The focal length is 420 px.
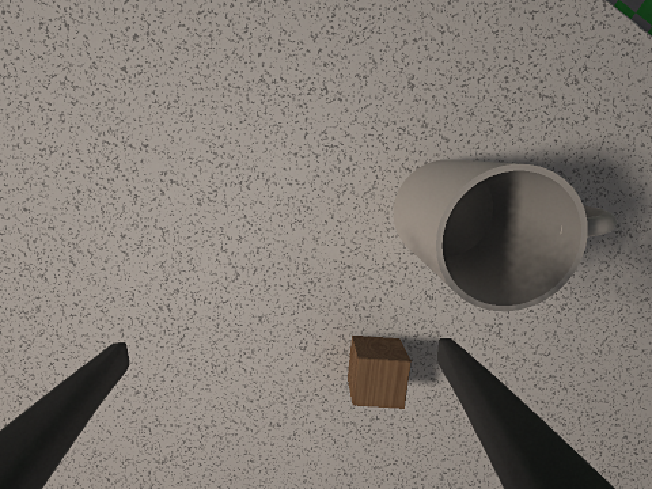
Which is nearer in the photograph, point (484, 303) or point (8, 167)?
point (484, 303)

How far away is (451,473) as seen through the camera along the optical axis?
0.348m

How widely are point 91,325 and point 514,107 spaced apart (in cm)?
33.8

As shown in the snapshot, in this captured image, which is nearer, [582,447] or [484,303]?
[484,303]

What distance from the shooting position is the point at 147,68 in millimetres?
268

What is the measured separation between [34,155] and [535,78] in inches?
13.43

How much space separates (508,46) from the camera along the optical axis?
277mm

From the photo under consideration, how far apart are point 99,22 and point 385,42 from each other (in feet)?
0.603

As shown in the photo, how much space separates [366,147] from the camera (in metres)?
0.287

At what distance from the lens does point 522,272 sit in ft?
0.778

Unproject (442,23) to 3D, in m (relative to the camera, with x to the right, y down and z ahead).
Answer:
(0.074, -0.142, 0.272)

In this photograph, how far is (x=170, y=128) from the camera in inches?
10.92

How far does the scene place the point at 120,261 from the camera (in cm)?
29.6

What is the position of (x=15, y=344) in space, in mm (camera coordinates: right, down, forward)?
(-235, 76, 305)

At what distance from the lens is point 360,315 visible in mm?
314

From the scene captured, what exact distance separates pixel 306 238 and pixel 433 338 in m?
0.124

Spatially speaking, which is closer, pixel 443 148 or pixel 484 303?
pixel 484 303
